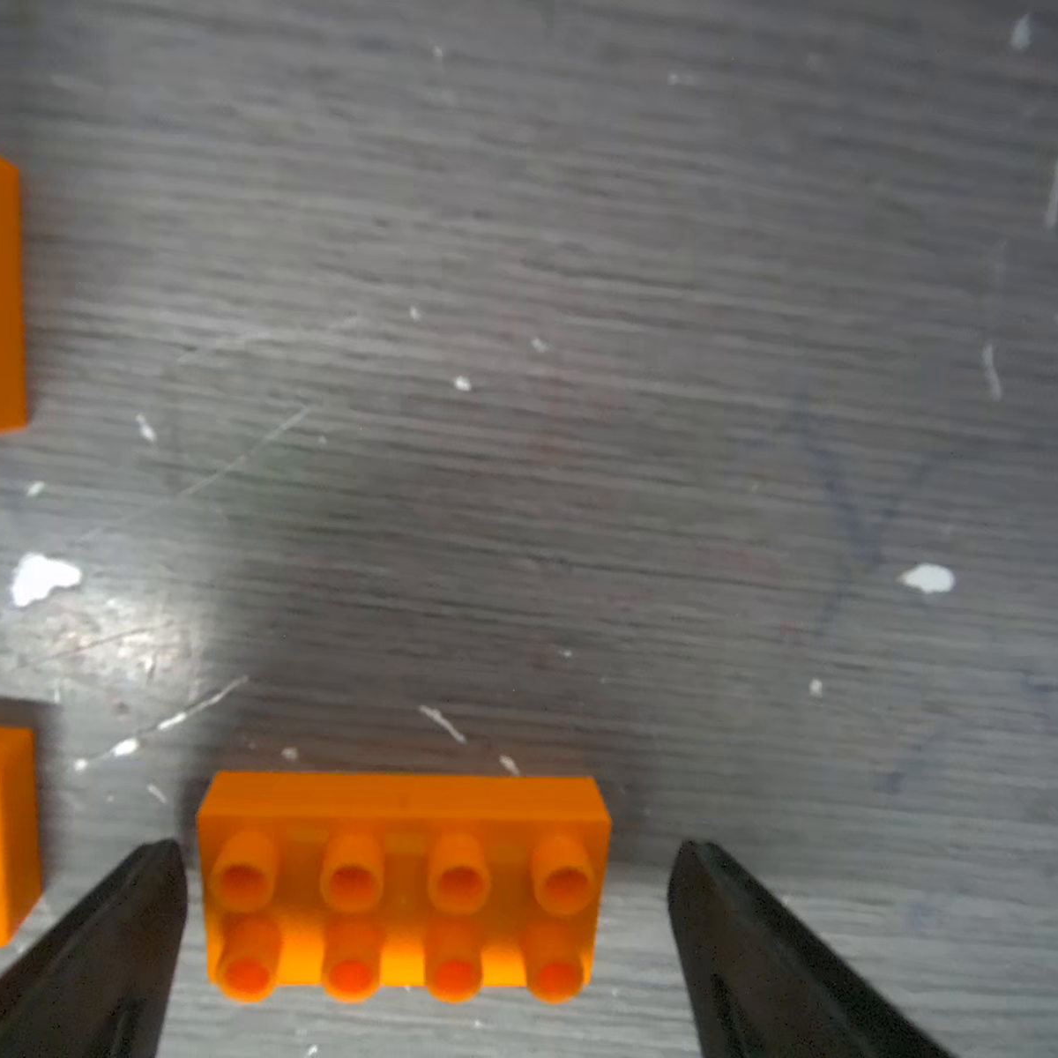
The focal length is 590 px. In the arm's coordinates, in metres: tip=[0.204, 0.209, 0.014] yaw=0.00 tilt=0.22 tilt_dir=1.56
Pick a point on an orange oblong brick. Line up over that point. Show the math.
Orange oblong brick: at (402, 886)
Where the gripper would land: (447, 869)
Gap right in the image ≈ -0.006 m
Gap up in the image ≈ 0.002 m
Image right, in the arm's axes = (cos(yaw), sin(yaw)) = (cos(0.00), sin(0.00)) = (1.000, 0.000)
Image up, in the arm's axes = (-sin(yaw), cos(yaw)) = (0.000, 1.000)
Move = gap right × image right + gap up × image up = -0.006 × (1.000, 0.000) + 0.002 × (0.000, 1.000) = (-0.006, 0.002) m
New position = tip + move = (0.204, 0.209) + (-0.006, 0.002) = (0.198, 0.211) m
Distance to move = √((-0.006)² + 0.002²) = 0.006 m
Lined up to begin with (within 0.02 m)? 0.006 < 0.02, so yes
